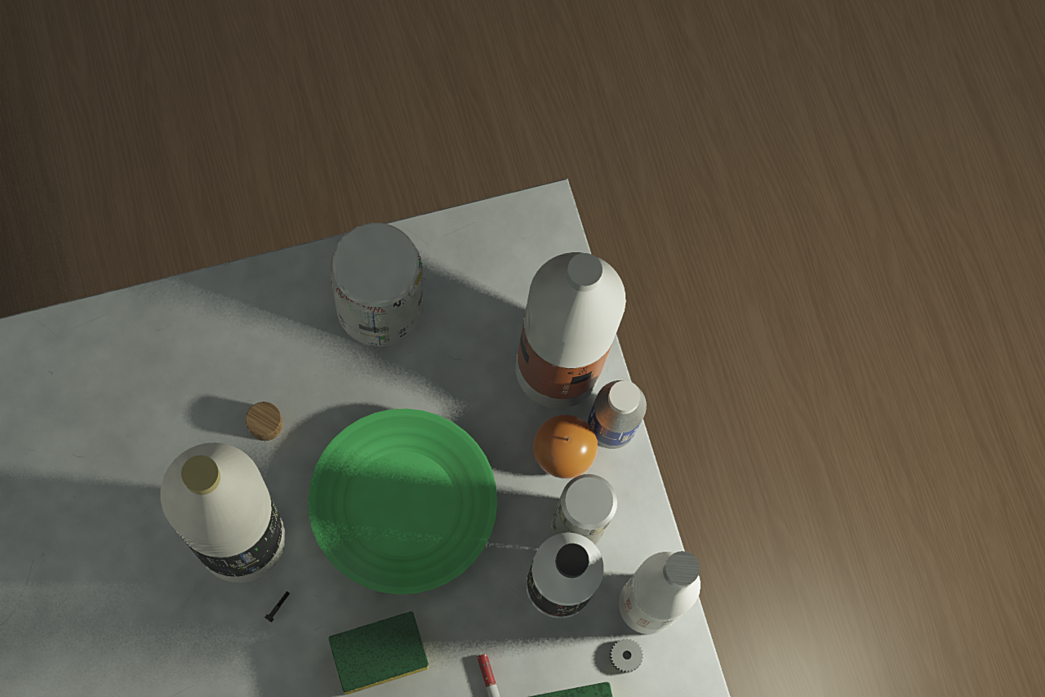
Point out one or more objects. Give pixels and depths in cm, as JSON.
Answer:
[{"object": "bottle", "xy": [564, 574], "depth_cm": 149.8}, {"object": "gear", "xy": [631, 650], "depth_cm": 162.2}]

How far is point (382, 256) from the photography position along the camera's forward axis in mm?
1588

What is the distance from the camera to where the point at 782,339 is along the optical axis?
7.878ft

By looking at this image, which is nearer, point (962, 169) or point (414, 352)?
point (414, 352)

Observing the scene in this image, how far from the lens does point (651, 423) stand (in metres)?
2.354

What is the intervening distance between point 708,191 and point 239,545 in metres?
1.208

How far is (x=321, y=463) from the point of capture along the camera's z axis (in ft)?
5.407

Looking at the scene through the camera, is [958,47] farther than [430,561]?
Yes

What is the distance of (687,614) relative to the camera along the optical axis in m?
1.647

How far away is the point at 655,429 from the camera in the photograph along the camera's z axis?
7.717ft

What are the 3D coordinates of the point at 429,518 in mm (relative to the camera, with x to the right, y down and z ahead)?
(-94, 171, 1656)

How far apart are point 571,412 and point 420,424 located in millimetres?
157

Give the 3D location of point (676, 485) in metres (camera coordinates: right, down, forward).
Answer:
(0.218, 0.193, 2.331)

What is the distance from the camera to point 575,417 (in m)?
1.651

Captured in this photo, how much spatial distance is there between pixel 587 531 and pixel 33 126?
1285mm

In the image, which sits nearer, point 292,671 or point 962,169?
point 292,671

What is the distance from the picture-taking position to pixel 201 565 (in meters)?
1.634

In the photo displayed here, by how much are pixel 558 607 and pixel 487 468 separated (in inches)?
6.66
